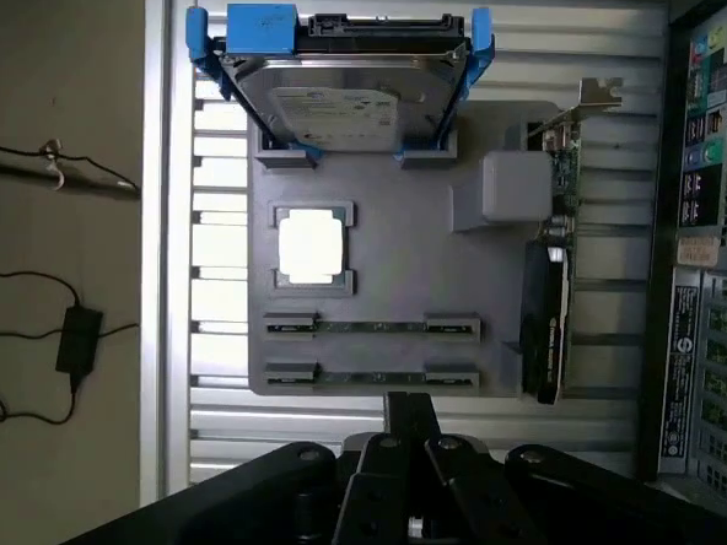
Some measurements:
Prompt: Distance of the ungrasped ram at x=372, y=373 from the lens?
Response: I'd say 34.1 centimetres.

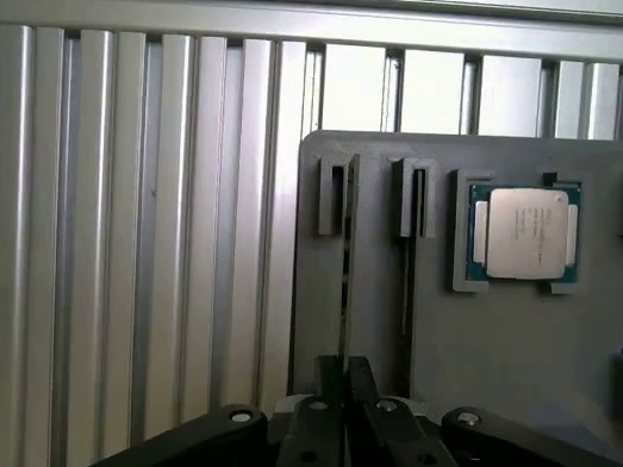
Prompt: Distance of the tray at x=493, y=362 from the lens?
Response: I'd say 23.2 centimetres.

